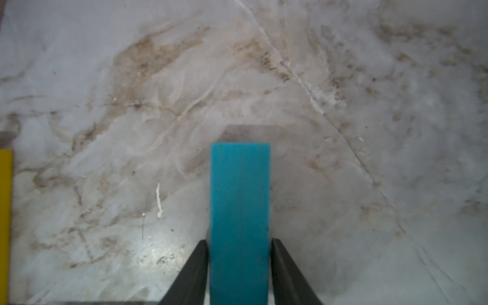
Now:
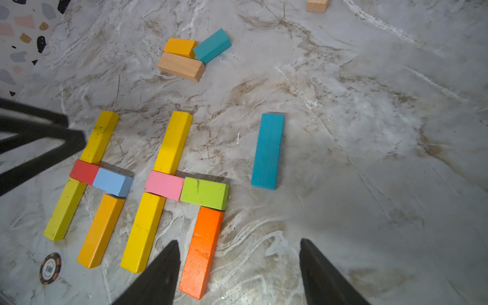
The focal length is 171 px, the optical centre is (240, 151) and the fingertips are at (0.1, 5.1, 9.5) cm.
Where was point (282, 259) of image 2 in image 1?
out of view
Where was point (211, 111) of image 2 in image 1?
[67, 130]
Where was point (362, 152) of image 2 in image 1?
[423, 205]
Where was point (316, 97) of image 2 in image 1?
[333, 83]
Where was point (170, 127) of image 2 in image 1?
out of view
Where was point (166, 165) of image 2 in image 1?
out of view
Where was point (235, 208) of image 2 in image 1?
out of view
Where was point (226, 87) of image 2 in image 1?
[94, 54]
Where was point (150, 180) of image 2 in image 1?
out of view
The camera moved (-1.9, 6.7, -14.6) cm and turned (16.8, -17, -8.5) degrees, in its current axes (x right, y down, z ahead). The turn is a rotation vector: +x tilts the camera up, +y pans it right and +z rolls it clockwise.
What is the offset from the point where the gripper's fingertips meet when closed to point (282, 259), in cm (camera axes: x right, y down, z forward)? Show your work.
Same point in image 1: out of view, so can't triangulate
Depth by eye ≈ 18.8 cm
Right of the camera ≈ 4.7 cm
Down from the camera ≈ 11.1 cm
Offset = (right, down, depth) − fingertips = (4.7, 11.1, 18.8) − (0.1, 5.1, 9.5) = (4.6, 6.0, 9.3) cm
Is that point where the fingertips would close? no
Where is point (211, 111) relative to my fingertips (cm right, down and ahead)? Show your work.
Same point in image 1: (67, 130)
Lens distortion: small
Corrected for the turn = (67, 130) rotated by (-16.8, 17, 8.5) degrees = (149, 163)
Shift in x = 149 − 211 = -62 px
Pixels from centre = 149 − 240 = -91 px
Depth = (focal length × move right − pixels from centre × move ahead) / shift = (171 × (-1.9) − (-91) × (-14.6)) / (-62) = (-324.9 − 1328.6) / (-62) = -1653.5 / (-62) = 26.7 cm
Right of the camera ≈ -4.5 cm
Down from the camera ≈ -5.9 cm
Offset = (right, down, depth) − fingertips = (-4.5, -5.9, 26.7) − (0.1, 5.1, 9.5) = (-4.6, -11.0, 17.2) cm
Is that point where the fingertips would close? no
